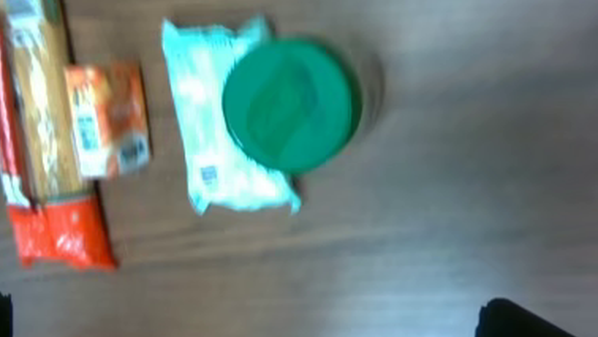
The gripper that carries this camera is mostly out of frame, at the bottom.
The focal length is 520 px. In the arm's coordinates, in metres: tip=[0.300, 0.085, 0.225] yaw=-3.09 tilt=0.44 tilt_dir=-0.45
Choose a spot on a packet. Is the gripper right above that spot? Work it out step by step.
Packet: at (230, 182)
Where the gripper would land: (398, 115)
Gap right in the picture: about -0.102 m
Gap up in the picture: about -0.051 m
Picture right, in the arm's axes = (cos(yaw), sin(yaw)) = (cos(-3.09), sin(-3.09)) = (-0.999, -0.052)
Picture up, in the arm's axes = (-sin(yaw), cos(yaw)) = (0.052, -0.999)
Move = gap right * picture right + gap up * picture up = -0.102 * (-0.999, -0.052) + (-0.051) * (0.052, -0.999) = (0.099, 0.056) m
Goal = tip + move = (0.300, 0.085) + (0.099, 0.056) = (0.399, 0.141) m
Length of the move = sqrt(0.099^2 + 0.056^2) = 0.114 m
Lined up (within 0.02 m)? 0.114 >= 0.02, so no
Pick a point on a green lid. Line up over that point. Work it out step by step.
Green lid: at (290, 94)
Where the gripper would land: (398, 115)
Gap right in the picture: about -0.041 m
Gap up in the picture: about 0.020 m
Picture right, in the arm's axes = (cos(yaw), sin(yaw)) = (cos(-3.09), sin(-3.09)) = (-0.999, -0.052)
Picture up, in the arm's axes = (-sin(yaw), cos(yaw)) = (0.052, -0.999)
Move = gap right * picture right + gap up * picture up = -0.041 * (-0.999, -0.052) + 0.020 * (0.052, -0.999) = (0.042, -0.018) m
Goal = tip + move = (0.300, 0.085) + (0.042, -0.018) = (0.342, 0.067) m
Length of the move = sqrt(0.042^2 + (-0.018)^2) = 0.046 m
Lined up before moving (within 0.02 m)? 0.046 >= 0.02, so no
